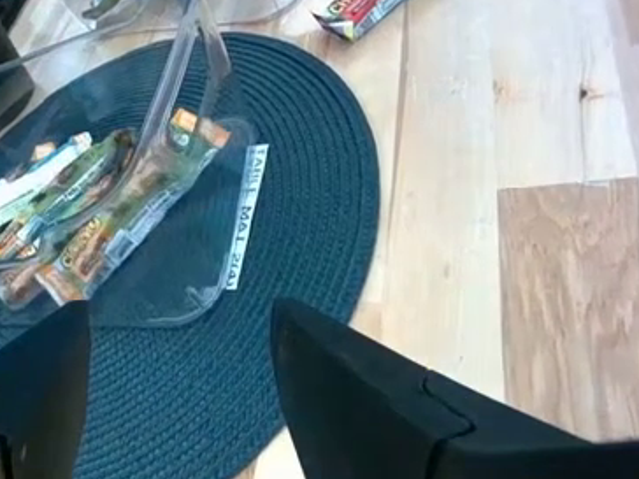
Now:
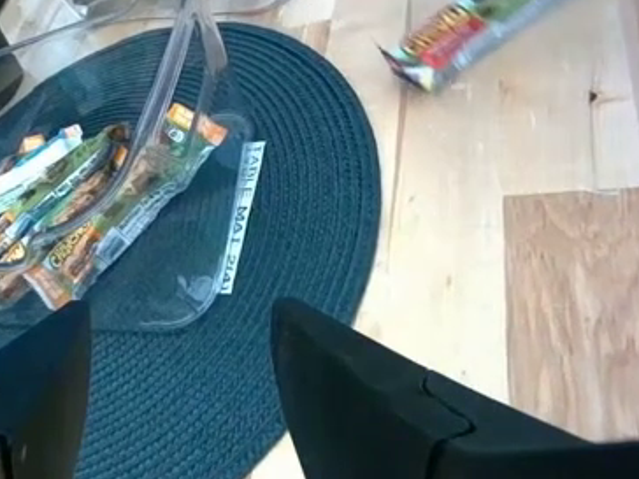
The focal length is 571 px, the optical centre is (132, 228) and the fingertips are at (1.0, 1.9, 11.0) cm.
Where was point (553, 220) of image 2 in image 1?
[546, 211]
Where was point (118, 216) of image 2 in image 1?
[126, 217]
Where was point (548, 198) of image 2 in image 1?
[541, 191]
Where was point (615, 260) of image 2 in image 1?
[605, 247]
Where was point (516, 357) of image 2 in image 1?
[511, 342]
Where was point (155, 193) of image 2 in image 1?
[162, 194]
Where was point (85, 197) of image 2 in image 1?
[93, 200]
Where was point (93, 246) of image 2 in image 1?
[103, 246]
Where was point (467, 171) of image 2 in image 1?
[463, 167]
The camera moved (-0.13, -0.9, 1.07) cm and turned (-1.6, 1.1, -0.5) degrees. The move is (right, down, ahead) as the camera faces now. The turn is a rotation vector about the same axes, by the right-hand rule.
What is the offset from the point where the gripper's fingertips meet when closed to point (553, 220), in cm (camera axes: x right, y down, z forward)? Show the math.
In image 1: (546, 211)
Lens distortion: small
Corrected for the turn = (546, 211) rotated by (1.6, -1.1, 0.5) degrees = (530, 199)
Parallax in x = 530 - 553 = -23 px
Pixels from centre = 530 - 132 = 398 px
Depth = (focal length × move right - pixels from centre × move ahead) / parallax = (571 × (-0.13) - 398 × 1.07) / (-23) = (-74.23 - 425.86) / (-23) = -500.09 / (-23) = 21.7 cm
Right of the camera ≈ 16.3 cm
Down from the camera ≈ -0.3 cm
Offset = (right, down, depth) - fingertips = (16.3, -0.3, 21.7) - (1.0, 1.9, 11.0) = (15.3, -2.2, 10.7) cm
Between the fingers? no
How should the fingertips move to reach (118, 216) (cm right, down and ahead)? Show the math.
In image 1: (126, 217)
Lens distortion: small
Corrected for the turn = (126, 217) rotated by (1.6, -1.1, 0.5) degrees = (115, 201)
Parallax in y = 201 - 216 = -15 px
Pixels from centre = 201 - 228 = -27 px
Depth = (focal length × move down - pixels from centre × move ahead) / parallax = (571 × (-0.9) - (-27) × 1.07) / (-15) = (-513.9 - (-28.89)) / (-15) = -485.01 / (-15) = 32.3 cm
Right of the camera = (x - centre x) × depth / focal length = (118 - 132) × 32.3 / 571 = -0.8 cm
Down from the camera = (y - centre y) × depth / focal length = (216 - 228) × 32.3 / 571 = -0.7 cm
Offset = (right, down, depth) - fingertips = (-0.8, -0.7, 32.3) - (1.0, 1.9, 11.0) = (-1.8, -2.6, 21.3) cm
Between the fingers? no
